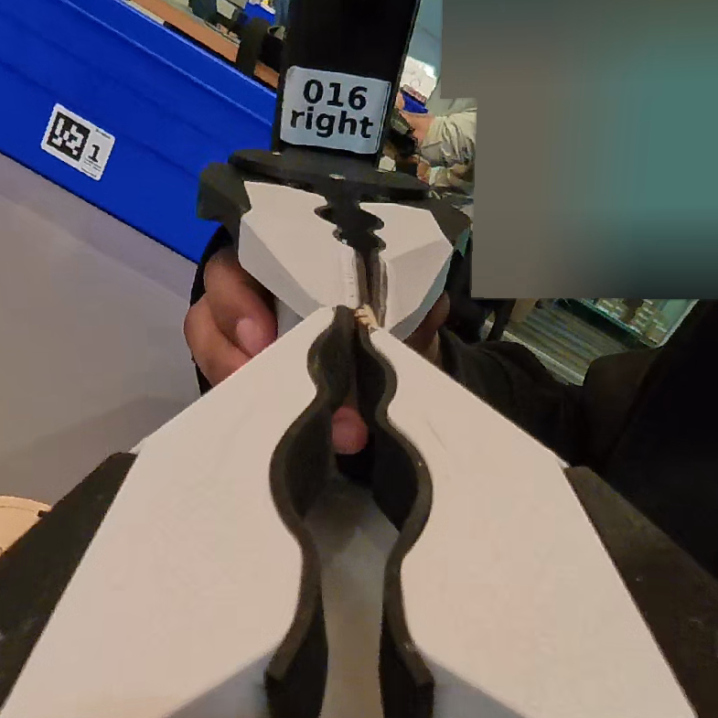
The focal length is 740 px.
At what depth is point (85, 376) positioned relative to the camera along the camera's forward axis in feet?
0.98

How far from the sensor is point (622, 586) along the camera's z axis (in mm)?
77

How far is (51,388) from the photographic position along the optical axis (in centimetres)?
28.0

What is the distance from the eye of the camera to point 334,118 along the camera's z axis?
0.29m
